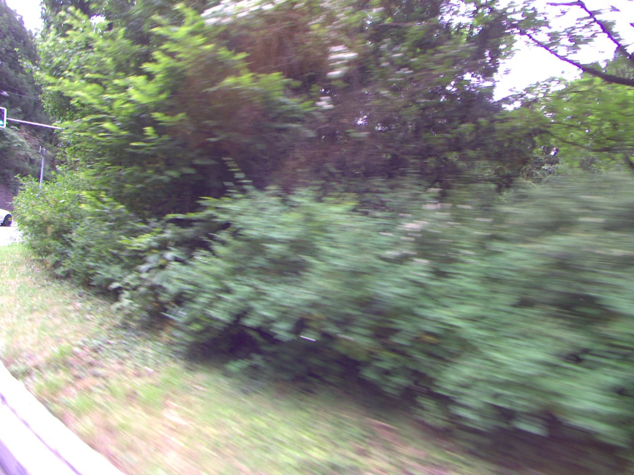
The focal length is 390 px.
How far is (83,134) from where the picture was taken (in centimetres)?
506

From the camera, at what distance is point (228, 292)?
3.62 meters

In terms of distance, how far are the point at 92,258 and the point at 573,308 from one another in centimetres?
590

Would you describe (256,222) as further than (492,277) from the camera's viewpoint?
Yes

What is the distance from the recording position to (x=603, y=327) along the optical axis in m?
2.51

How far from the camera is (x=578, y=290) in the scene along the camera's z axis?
2.44m

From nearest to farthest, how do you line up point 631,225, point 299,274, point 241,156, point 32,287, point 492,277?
point 631,225, point 492,277, point 299,274, point 241,156, point 32,287

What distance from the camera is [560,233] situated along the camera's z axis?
2928mm

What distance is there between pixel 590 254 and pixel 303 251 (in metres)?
2.18

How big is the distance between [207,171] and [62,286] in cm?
313

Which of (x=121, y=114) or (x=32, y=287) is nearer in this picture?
(x=121, y=114)

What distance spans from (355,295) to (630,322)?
1.59m

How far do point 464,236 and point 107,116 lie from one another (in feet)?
14.1

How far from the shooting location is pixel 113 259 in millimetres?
5556

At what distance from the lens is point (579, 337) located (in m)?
2.40

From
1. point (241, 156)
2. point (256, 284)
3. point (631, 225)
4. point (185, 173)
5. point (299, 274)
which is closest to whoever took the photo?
point (631, 225)

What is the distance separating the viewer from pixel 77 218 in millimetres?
6914

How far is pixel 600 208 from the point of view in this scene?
108 inches

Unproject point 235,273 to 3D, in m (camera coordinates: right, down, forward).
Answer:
(-0.75, 0.32, 3.59)

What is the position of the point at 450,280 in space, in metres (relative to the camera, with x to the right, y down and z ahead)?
(1.19, 0.37, 3.47)

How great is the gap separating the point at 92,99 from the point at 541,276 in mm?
4854

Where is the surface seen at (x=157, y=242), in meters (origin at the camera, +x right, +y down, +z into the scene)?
(-1.84, 0.06, 4.53)

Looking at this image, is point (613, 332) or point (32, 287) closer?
point (613, 332)
